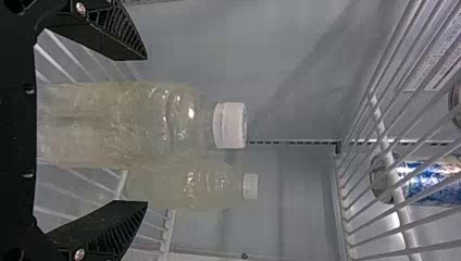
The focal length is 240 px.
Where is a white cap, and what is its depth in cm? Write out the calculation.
Location: (229, 115)
Edges: (229, 102), (229, 148)
Size in pixels = 148 - 102 = 46 px
True size: about 3.0 cm
Distance from the camera = focal length * true size / size in pixels = 240 * 3.0 / 46 = 15.7 cm
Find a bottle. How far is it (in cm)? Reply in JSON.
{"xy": [114, 125], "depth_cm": 14.2}
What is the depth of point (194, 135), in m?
0.14
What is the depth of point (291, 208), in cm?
40.2
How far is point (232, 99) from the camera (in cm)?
33.8
